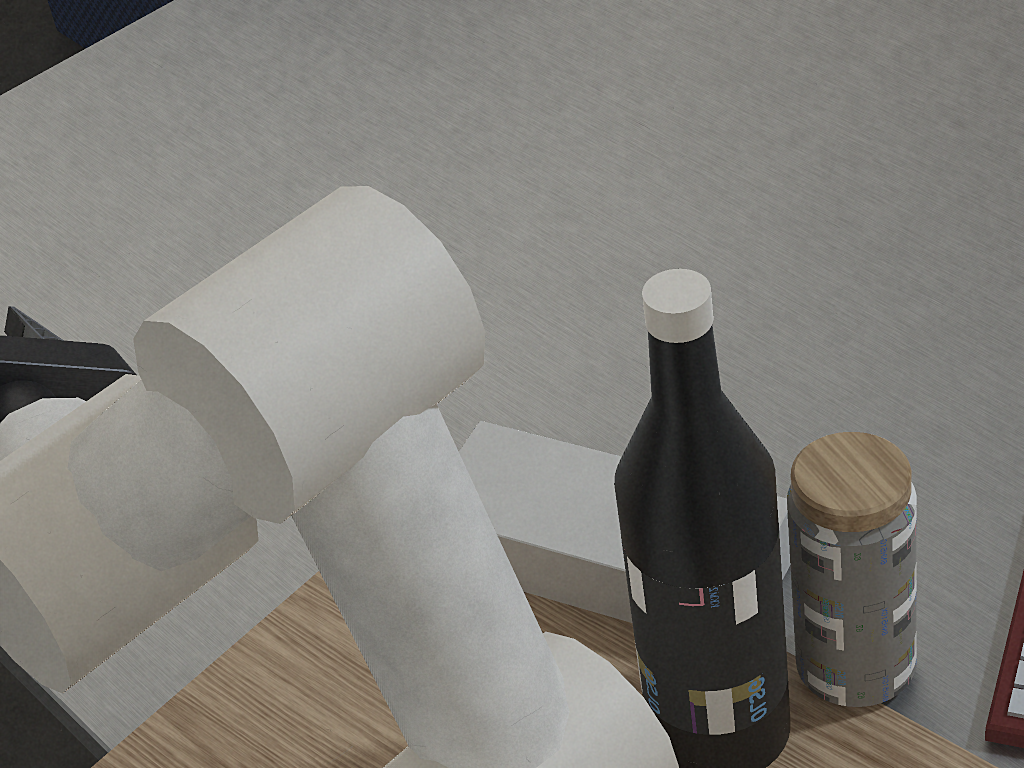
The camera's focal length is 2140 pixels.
<question>Tell me the distance from the viewpoint to the spot at x=796, y=510.
(1) 215 centimeters (2) 306 centimeters (3) 151 centimeters (4) 106 centimeters</question>
<answer>4</answer>
<question>How much is the distance from the bottle at x=702, y=547 to the jar at x=853, y=568?
(1) 5 centimeters (2) 10 centimeters</question>
<answer>2</answer>
<question>How far does the camera sit from the bottle at x=702, y=547?
(1) 99 centimeters (2) 341 centimeters (3) 53 centimeters (4) 184 centimeters</question>
<answer>1</answer>
<question>I'd like the distance from the camera to the jar at x=853, y=568.
(1) 105 centimeters (2) 163 centimeters</question>
<answer>1</answer>
<question>camera to the spot at x=861, y=666 distance pls
(1) 65 centimeters (2) 110 centimeters (3) 22 centimeters (4) 38 centimeters</question>
<answer>2</answer>
<question>Judging by depth only, is the spot at x=165, y=145 nearer to the viewer than the spot at x=907, y=655?
(1) No (2) Yes</question>
<answer>1</answer>
<question>What is the depth value of the spot at x=861, y=546?
(1) 157 centimeters (2) 104 centimeters (3) 46 centimeters (4) 69 centimeters</question>
<answer>2</answer>
<question>What distance separates the spot at x=849, y=679 from the camera?
(1) 47 centimeters (2) 111 centimeters (3) 31 centimeters (4) 72 centimeters</question>
<answer>2</answer>
